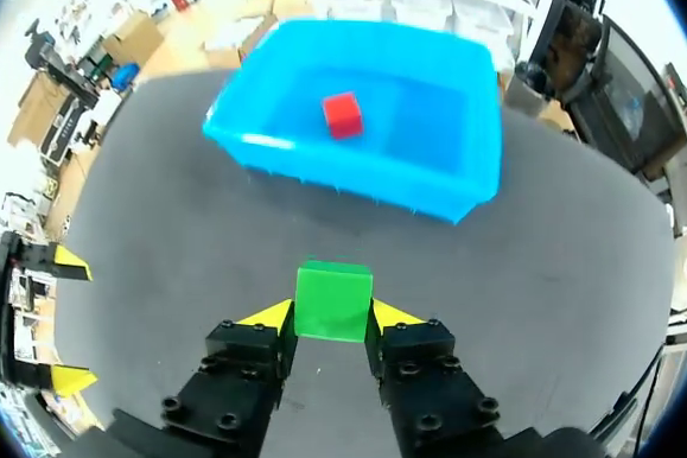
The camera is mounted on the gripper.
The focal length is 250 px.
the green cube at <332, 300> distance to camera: 10 cm
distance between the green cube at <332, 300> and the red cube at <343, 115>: 16 cm
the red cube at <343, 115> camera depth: 21 cm
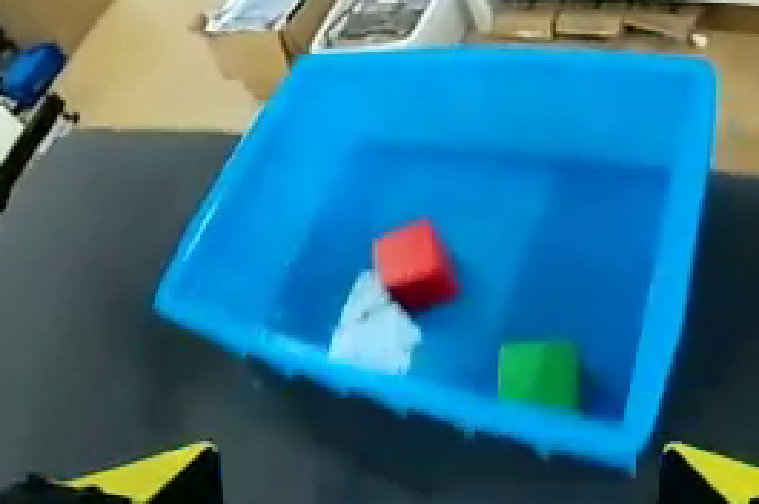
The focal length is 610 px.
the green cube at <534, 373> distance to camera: 24 cm
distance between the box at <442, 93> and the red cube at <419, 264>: 10 cm
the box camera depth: 31 cm
